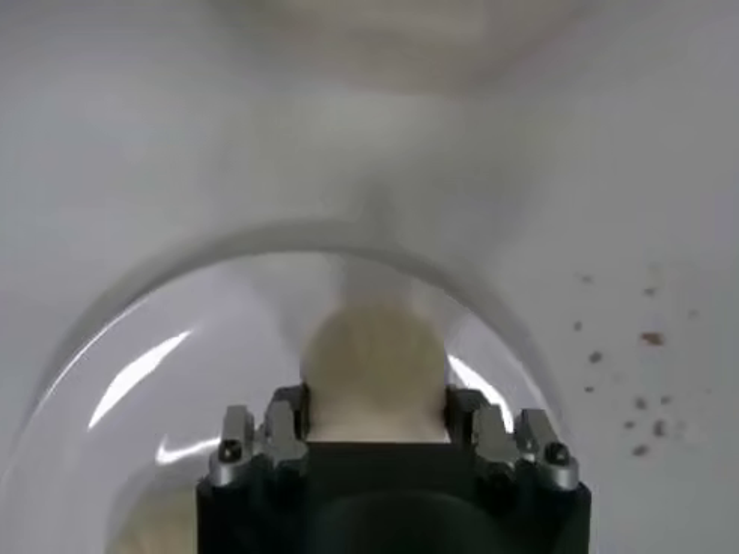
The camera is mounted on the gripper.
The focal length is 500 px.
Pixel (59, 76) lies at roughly 12.0 in from the camera.
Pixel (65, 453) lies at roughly 10.4 in from the camera.
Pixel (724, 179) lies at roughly 13.5 in from the camera.
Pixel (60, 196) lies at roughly 11.6 in from the camera.
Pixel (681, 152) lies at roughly 13.4 in from the camera.
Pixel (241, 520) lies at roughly 5.2 in from the camera.
